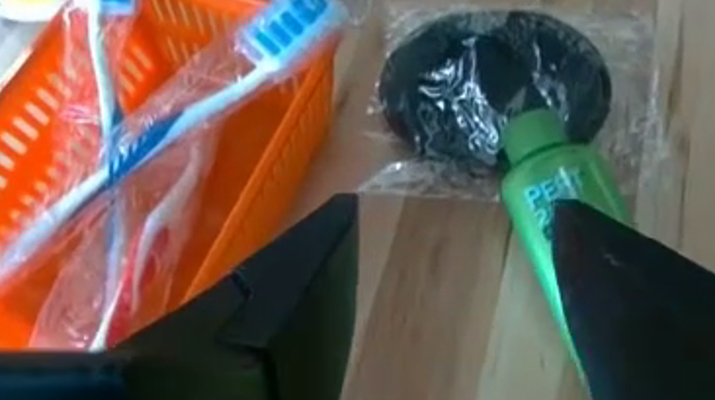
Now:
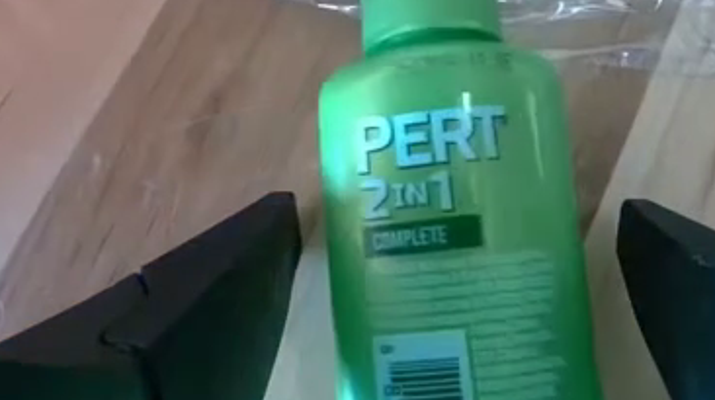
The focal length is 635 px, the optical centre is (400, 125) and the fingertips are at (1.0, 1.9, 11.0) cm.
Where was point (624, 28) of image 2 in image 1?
[618, 178]
